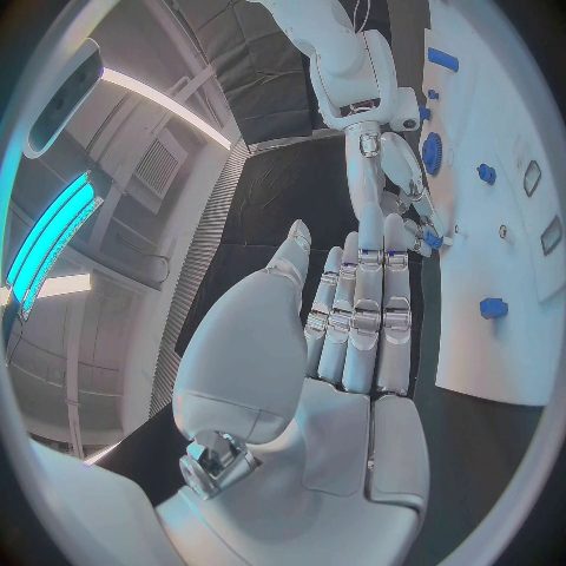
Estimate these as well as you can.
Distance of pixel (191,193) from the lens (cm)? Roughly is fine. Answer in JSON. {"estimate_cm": 177}
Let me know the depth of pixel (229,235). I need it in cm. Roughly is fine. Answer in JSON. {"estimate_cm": 119}
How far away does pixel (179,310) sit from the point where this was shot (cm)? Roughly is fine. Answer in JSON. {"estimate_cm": 129}
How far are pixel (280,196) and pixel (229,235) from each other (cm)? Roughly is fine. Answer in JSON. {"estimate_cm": 47}
